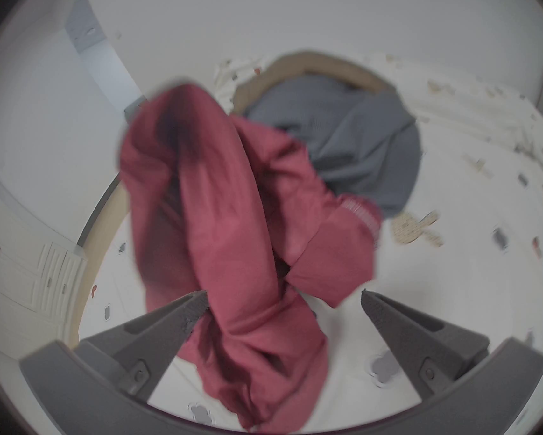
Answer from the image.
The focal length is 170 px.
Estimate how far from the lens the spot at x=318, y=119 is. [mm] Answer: around 160 mm
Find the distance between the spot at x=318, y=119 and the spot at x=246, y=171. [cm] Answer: around 10.6 cm
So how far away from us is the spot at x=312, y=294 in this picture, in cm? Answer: around 15.7 cm
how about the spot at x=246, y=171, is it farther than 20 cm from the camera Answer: no
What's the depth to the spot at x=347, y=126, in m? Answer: around 0.152 m
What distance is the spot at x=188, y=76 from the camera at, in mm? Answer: around 854 mm
